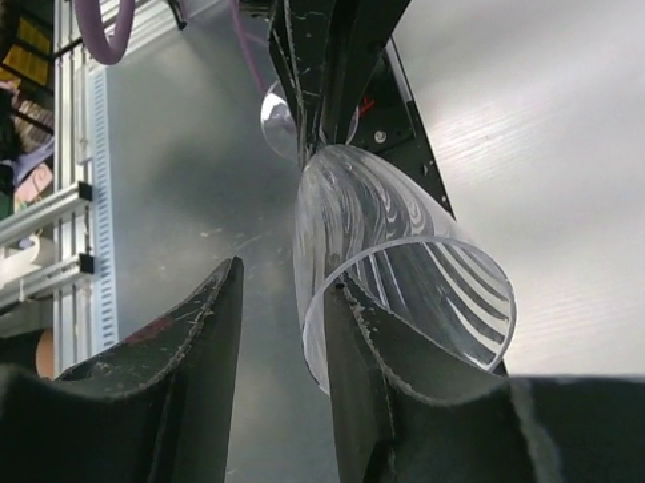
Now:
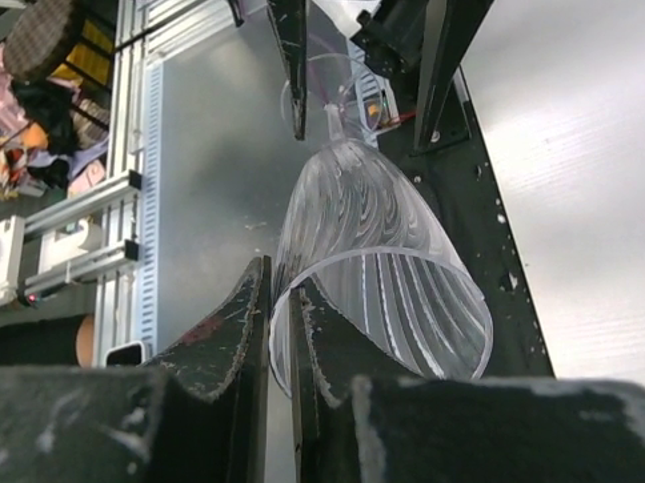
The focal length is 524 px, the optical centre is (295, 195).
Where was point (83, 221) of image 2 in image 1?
[33, 236]
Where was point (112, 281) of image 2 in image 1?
[69, 296]
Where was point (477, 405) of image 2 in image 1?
on the gripper
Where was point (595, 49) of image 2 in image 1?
[526, 48]
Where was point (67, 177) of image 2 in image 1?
[12, 183]
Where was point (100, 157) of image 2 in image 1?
[46, 160]
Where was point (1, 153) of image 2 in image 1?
out of view
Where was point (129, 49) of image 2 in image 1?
[69, 55]
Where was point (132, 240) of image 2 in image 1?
[86, 253]
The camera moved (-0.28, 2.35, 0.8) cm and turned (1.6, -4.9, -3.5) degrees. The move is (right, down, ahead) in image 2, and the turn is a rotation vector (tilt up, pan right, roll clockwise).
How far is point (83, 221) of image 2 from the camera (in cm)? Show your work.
Match in image 1: (33, 236)
Lens distortion: small
Corrected for the turn = (33, 236) rotated by (-1.6, 4.9, 3.5) degrees = (84, 235)
Parallax in y = 235 − 221 = 14 px
Pixels from centre = 235 − 195 = 40 px
Depth = (focal length × move down − pixels from centre × move ahead) / parallax = (524 × 2.35 − 40 × 0.8) / 14 = (1231.4 − 32) / 14 = 1199.4 / 14 = 85.7 cm
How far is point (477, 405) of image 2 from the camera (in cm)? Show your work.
Match in image 1: it moves with the camera, so can't triangulate
Estimated depth ≈ 3.3 cm
